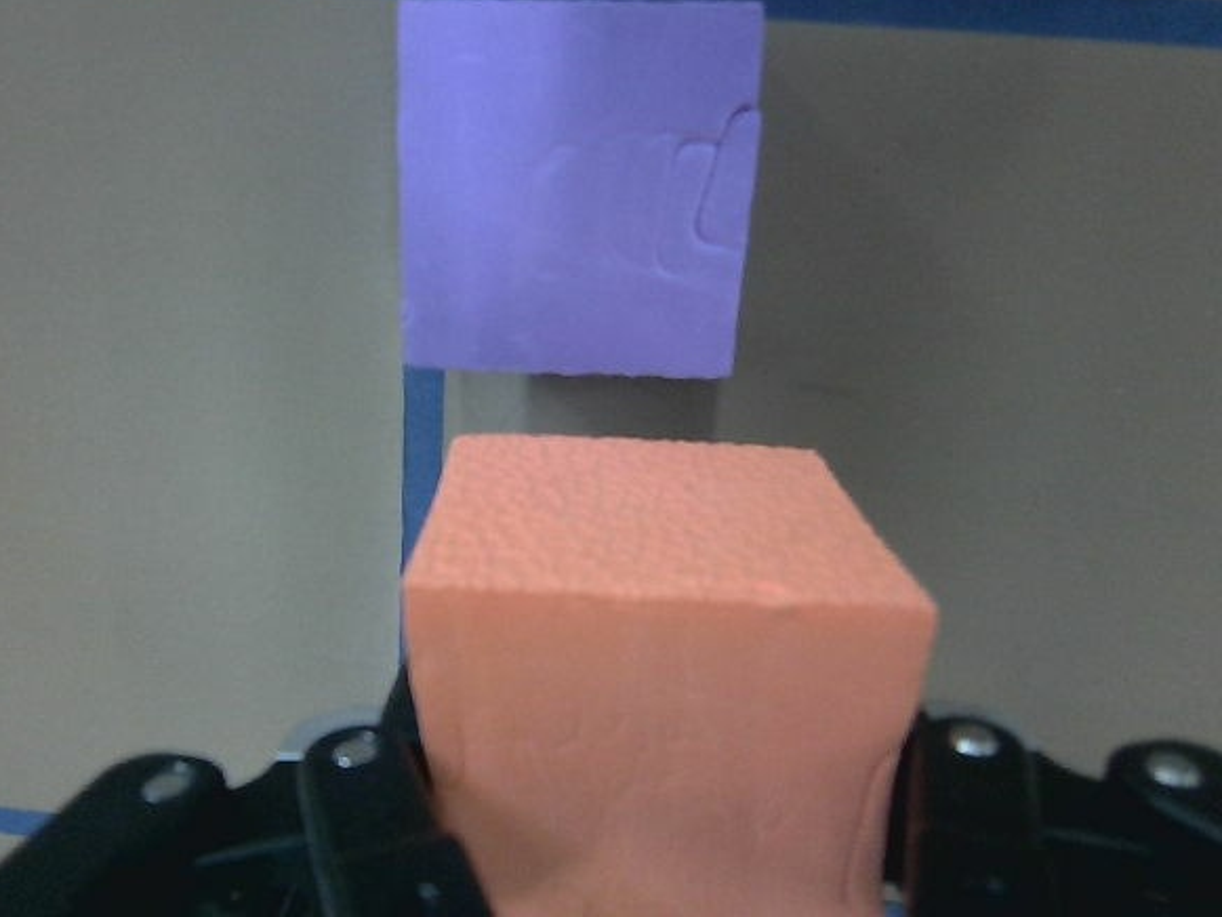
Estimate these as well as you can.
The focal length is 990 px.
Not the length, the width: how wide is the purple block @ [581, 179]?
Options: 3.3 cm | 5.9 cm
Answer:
5.9 cm
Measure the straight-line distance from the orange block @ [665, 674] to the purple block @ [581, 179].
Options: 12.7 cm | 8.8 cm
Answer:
8.8 cm
